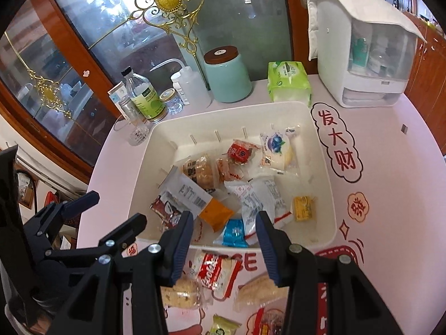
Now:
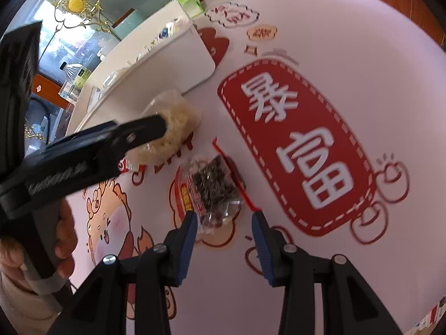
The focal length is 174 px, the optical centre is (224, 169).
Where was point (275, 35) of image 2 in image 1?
[365, 217]
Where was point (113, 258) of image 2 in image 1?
on the gripper
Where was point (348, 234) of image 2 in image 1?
out of view
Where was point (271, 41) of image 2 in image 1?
[359, 225]
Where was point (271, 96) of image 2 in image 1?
hidden
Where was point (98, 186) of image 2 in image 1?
hidden
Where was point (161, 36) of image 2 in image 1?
[273, 144]
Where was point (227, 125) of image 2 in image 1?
hidden
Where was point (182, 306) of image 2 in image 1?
out of view
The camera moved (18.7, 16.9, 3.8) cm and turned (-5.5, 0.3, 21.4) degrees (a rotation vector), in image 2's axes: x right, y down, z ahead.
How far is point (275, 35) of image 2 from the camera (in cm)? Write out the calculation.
Same point in image 1: (365, 217)
Lens distortion: too large to triangulate
Depth ≈ 19.6 cm
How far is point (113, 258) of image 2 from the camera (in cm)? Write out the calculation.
Same point in image 1: it moves with the camera, so can't triangulate
Depth ≈ 6.4 cm
